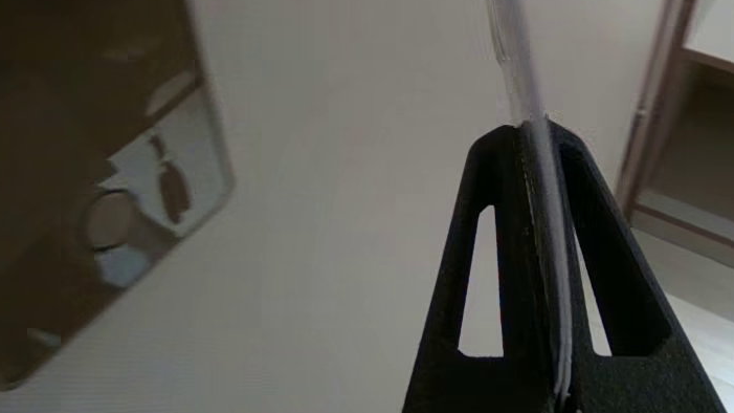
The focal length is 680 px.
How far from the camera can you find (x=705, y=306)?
3.520 feet

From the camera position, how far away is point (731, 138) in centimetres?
125.5

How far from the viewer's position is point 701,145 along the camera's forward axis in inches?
49.00

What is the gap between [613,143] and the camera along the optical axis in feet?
3.02

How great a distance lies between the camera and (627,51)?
2.630 feet
